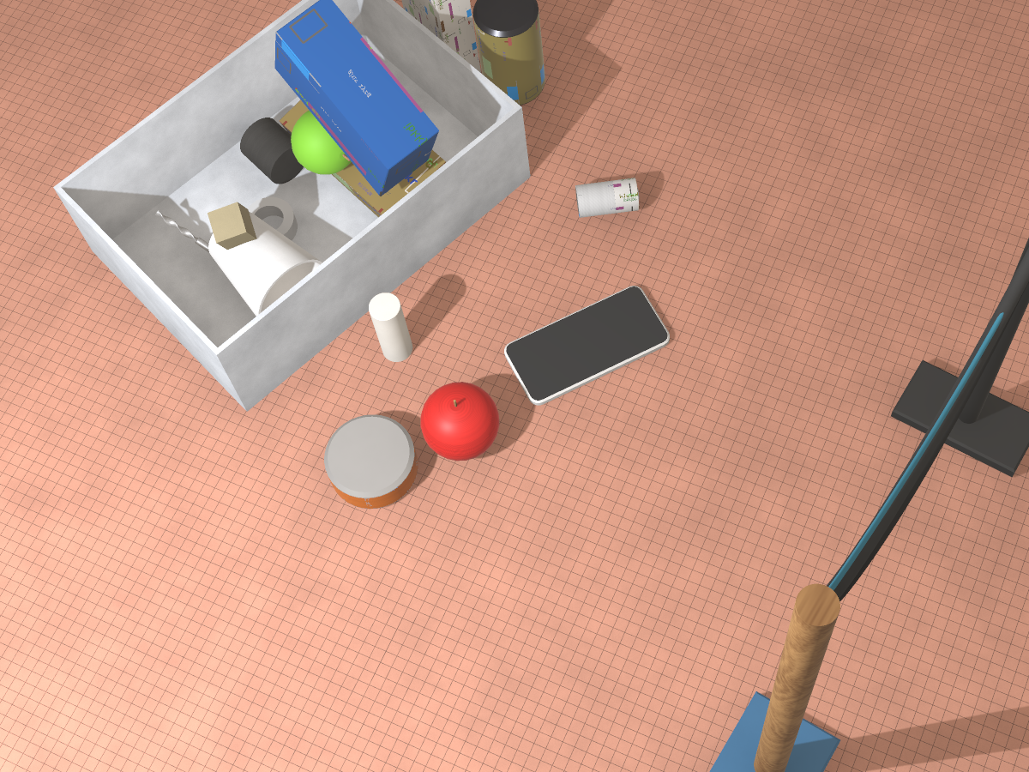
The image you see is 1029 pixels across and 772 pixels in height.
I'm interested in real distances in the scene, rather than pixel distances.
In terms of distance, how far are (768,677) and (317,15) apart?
725mm

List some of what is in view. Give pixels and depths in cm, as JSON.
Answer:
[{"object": "cube", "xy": [231, 226], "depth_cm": 149.3}, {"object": "can", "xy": [371, 461], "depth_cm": 145.5}]

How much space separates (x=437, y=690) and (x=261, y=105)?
65.7 cm

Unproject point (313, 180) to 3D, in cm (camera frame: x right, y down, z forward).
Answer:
(-21.0, -21.5, 163.9)

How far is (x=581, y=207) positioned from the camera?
1572 millimetres

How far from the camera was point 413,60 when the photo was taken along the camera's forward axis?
1.642m

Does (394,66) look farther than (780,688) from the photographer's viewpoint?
Yes

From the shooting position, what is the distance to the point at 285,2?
69.00 inches

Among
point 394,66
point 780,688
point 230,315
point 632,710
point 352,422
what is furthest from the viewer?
point 394,66

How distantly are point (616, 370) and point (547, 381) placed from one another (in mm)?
69

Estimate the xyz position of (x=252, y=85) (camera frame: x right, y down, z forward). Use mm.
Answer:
(-271, -311, 1622)

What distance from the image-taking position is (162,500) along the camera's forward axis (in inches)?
58.79

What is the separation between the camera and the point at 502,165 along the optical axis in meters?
1.565

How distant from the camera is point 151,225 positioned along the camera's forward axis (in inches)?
64.18

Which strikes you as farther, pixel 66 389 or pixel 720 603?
pixel 66 389

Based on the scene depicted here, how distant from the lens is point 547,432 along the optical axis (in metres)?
1.493

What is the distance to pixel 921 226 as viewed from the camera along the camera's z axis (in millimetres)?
1561

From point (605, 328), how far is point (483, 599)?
0.295 metres
